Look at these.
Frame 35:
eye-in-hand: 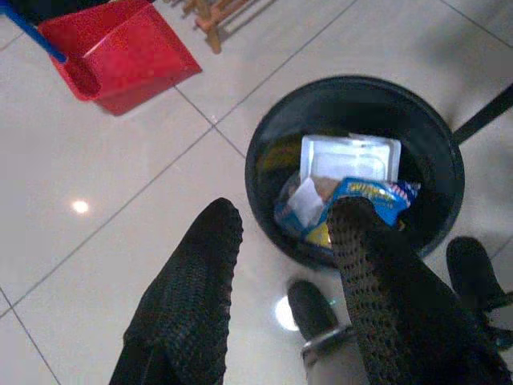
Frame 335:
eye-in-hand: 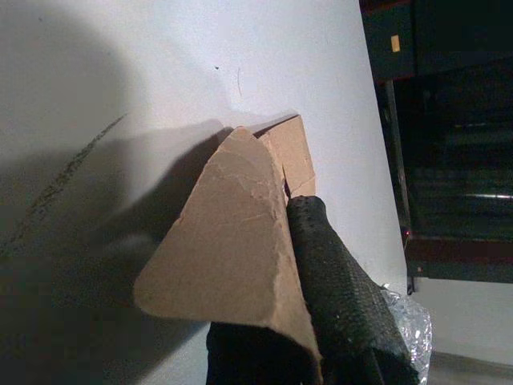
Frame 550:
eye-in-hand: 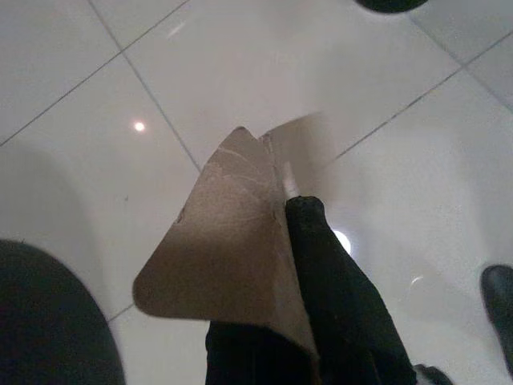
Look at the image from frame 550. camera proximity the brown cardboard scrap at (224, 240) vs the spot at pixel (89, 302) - the brown cardboard scrap at (224, 240)
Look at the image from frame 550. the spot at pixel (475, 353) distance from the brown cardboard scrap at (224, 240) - 631 millimetres
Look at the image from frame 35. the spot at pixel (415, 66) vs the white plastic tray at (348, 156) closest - the white plastic tray at (348, 156)
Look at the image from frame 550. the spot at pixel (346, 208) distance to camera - 589 millimetres
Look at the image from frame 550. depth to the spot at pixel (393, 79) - 613 millimetres
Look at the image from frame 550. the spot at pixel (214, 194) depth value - 73 millimetres
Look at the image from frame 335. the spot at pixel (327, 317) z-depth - 57 millimetres
